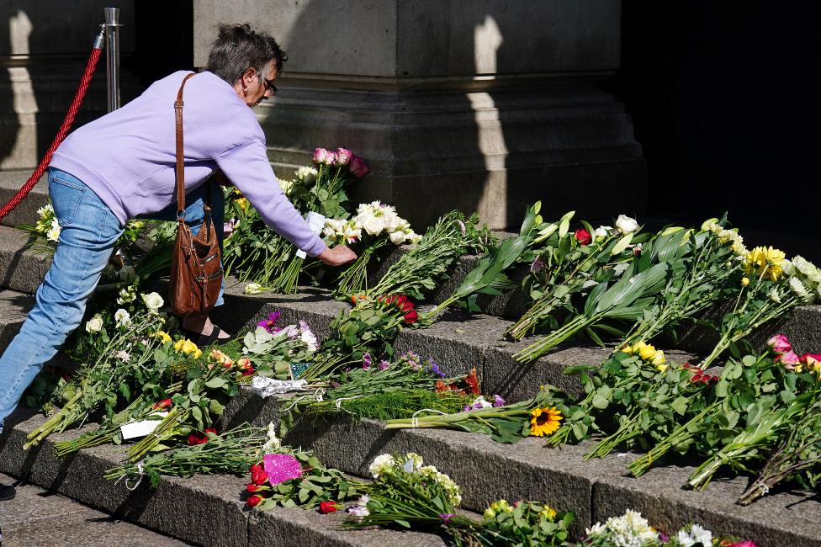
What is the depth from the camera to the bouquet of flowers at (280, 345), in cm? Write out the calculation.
Opposite edges: (254, 372), (310, 327)
True span across the line of sight ≈ 29.6 cm
Span in the image = √((310 − 254)² + (372 − 327)²) = 72 px
Focal length ≈ 2390 px
Distance = focal length × true span ÷ span in the image = 2390 × 29.6 ÷ 72 = 982.6 cm
